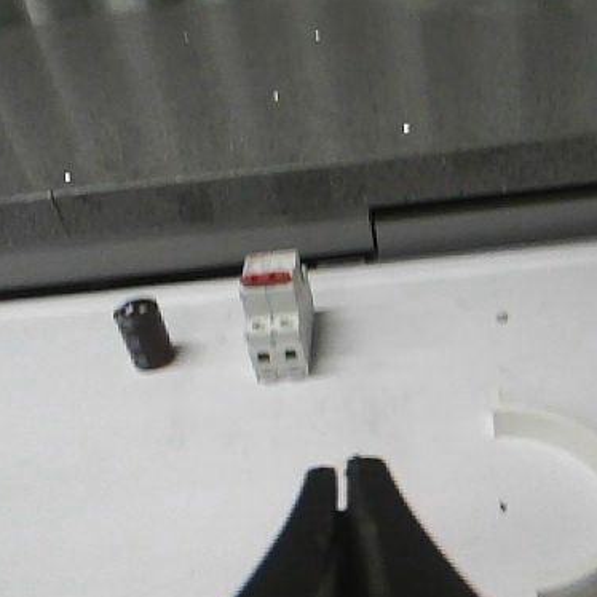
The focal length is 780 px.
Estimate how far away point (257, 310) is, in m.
0.498
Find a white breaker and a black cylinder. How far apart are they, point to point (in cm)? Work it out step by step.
White breaker: pixel (273, 280), depth: about 48.7 cm
Black cylinder: pixel (139, 318), depth: about 51.9 cm
Difference across the image: about 9.4 cm
Depth difference = 51.9 - 48.7 = 3.2 cm
Distance = sqrt(difference across the image^2 + depth difference^2) = sqrt(9.4^2 + 3.2^2) = 9.9 cm
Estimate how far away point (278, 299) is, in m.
0.493
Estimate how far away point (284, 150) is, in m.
0.583
